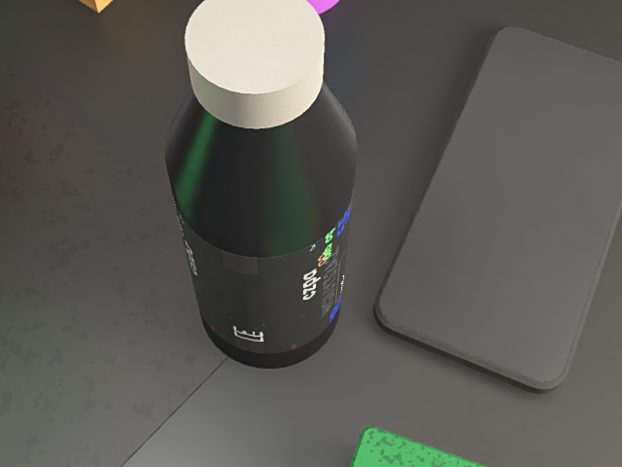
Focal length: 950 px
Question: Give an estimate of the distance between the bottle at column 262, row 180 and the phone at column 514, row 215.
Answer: 146 millimetres

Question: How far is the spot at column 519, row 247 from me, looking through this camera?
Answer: 334 millimetres

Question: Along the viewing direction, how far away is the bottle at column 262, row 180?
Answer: 221 millimetres

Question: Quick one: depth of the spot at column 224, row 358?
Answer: 321 millimetres

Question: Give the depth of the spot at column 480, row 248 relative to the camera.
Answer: 334 millimetres

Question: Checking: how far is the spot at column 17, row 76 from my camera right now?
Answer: 374 millimetres

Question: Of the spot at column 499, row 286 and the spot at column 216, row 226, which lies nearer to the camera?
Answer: The spot at column 216, row 226

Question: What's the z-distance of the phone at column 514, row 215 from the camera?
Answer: 340 millimetres

